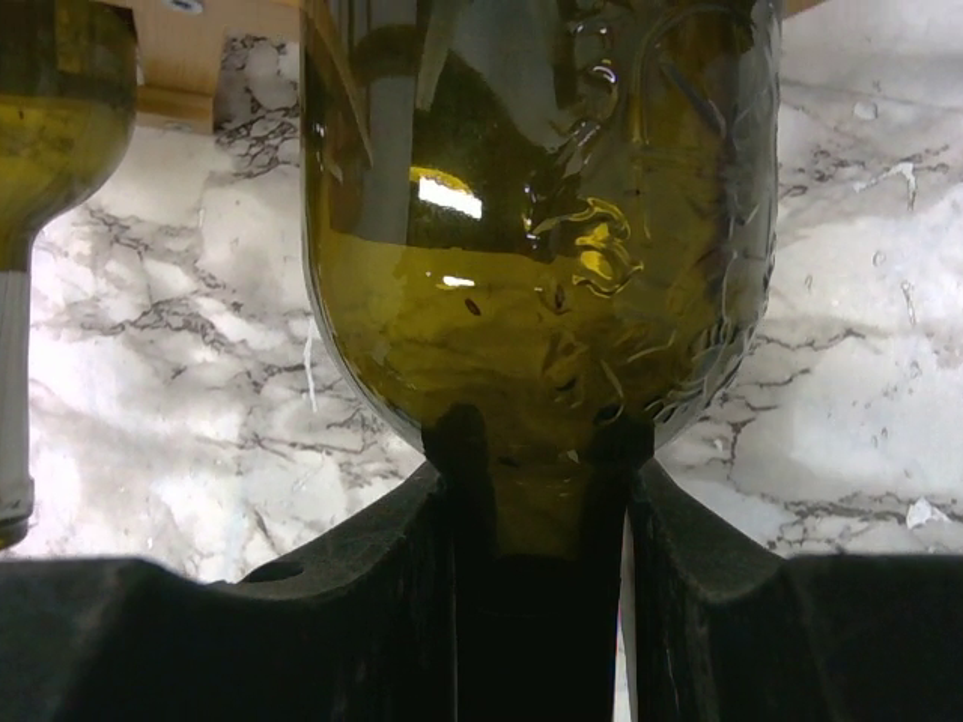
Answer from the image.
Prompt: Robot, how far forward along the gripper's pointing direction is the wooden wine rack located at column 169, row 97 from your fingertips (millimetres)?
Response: 110 mm ahead.

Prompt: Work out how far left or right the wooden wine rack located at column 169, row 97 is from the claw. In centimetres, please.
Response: 11.9 cm to the left, roughly.

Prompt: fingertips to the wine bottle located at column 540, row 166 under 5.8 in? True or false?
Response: true

